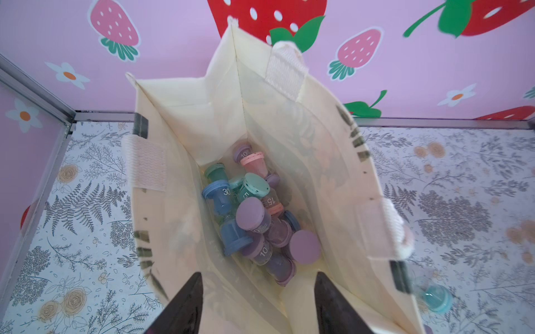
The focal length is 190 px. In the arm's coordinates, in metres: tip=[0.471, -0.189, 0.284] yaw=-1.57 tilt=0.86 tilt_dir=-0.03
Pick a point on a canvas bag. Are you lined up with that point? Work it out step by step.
Canvas bag: pixel (185, 121)
Going straight down, the gripper lands at: (256, 262)
Offset right in the image ≈ -0.081 m
Offset up in the image ≈ 0.137 m
Image right, in the arm's axes = (cos(yaw), sin(yaw)) = (cos(-1.57), sin(-1.57)) = (0.001, -1.000)
Image up, in the arm's axes = (-sin(yaw), cos(yaw)) = (1.000, 0.001)
Move = offset right × image right + offset up × image up = -0.081 × (0.001, -1.000) + 0.137 × (1.000, 0.001) = (0.137, 0.081) m
Target = tip + move = (0.471, -0.189) + (0.137, 0.081) = (0.608, -0.108) m
Distance to move = √(0.137² + 0.081²) = 0.159 m
Lined up (within 0.02 m)? 0.159 ≥ 0.02, so no
